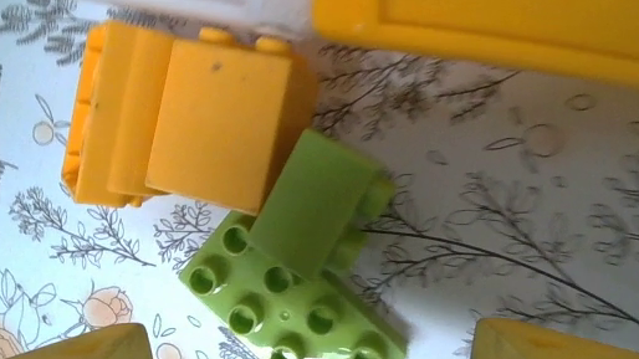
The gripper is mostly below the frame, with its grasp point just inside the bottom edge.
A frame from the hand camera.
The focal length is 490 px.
How far sideways must you move the gripper to be aligned with the flat green brick at (290,308) in centimeters?
The left/right displacement of the flat green brick at (290,308) relative to the tool tip is 0.5 cm left.
Approach-axis distance from fingertips to the flat green brick at (290,308), please. (in centimeters)
Projected onto the approach axis, the distance from the fingertips to the flat green brick at (290,308) comes to 3.5 cm.
